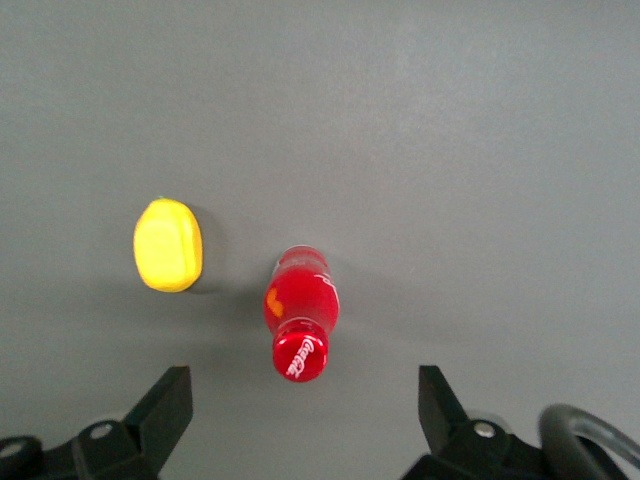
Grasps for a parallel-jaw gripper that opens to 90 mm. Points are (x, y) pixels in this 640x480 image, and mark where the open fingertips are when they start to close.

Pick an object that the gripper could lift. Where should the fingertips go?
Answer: [[250, 321], [351, 332]]

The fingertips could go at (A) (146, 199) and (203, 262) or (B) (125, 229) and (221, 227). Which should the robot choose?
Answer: B

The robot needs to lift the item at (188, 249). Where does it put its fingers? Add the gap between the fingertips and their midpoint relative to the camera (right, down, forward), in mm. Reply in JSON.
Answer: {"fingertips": [[137, 218], [212, 271]], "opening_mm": 78, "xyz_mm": [-131, 4, 338]}

